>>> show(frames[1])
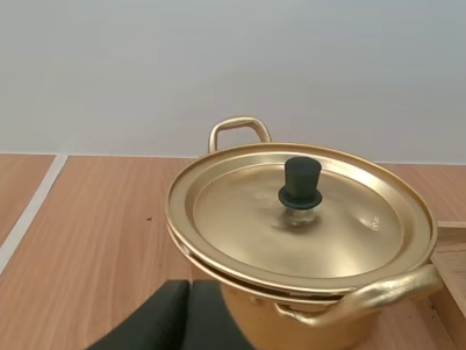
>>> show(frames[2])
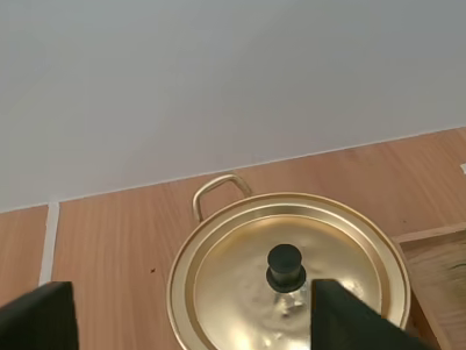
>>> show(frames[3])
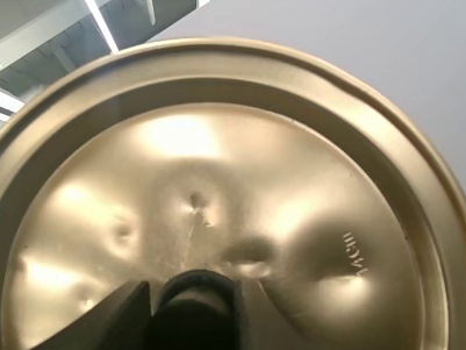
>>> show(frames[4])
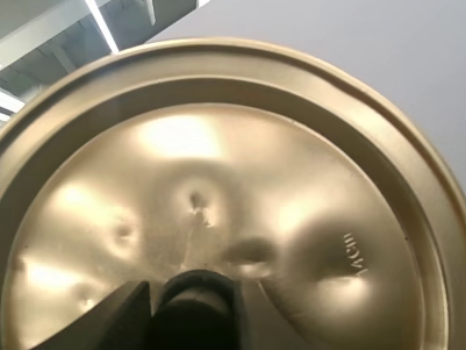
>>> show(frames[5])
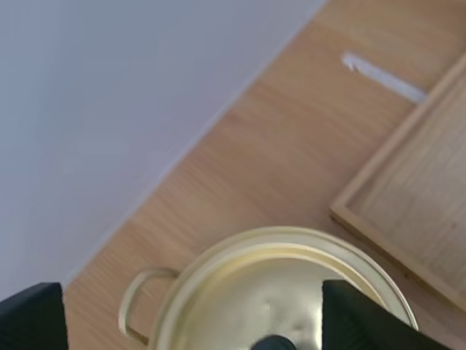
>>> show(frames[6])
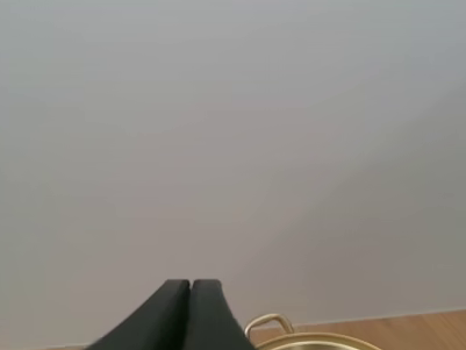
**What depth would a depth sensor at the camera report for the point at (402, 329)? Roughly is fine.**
Maybe 55 cm.

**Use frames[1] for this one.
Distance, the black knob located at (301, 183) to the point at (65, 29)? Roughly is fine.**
About 29 cm, straight-line.

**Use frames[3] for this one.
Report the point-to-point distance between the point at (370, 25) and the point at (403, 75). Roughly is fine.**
About 7 cm apart.

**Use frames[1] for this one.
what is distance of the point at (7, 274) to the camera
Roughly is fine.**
The camera is 33 cm from the point at (7, 274).

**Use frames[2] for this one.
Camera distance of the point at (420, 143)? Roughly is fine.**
It's 52 cm away.

